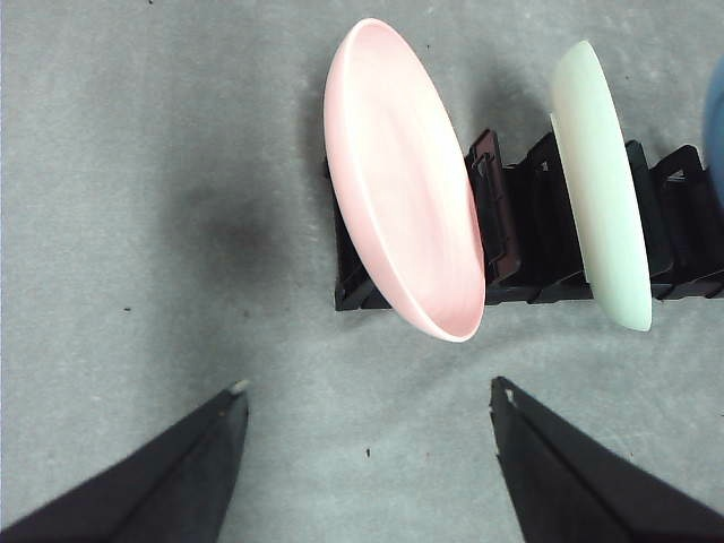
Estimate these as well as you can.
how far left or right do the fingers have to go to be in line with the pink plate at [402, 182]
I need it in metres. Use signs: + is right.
0.02
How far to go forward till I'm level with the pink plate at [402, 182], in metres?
0.23
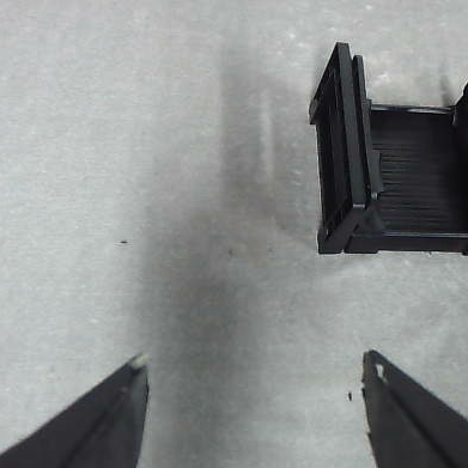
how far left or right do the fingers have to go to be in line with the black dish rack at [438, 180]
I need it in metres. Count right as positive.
0.14
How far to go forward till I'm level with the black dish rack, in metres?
0.30
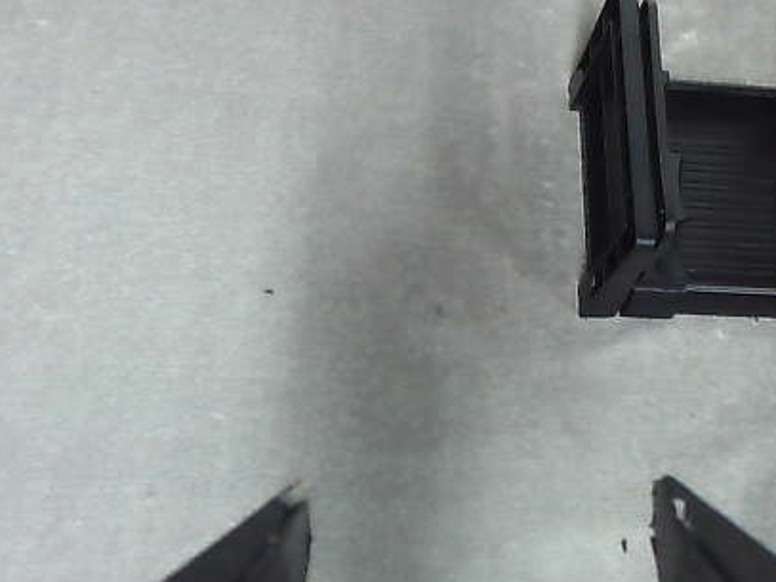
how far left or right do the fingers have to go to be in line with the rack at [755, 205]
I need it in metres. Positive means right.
0.13
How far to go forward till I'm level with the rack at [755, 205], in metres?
0.30
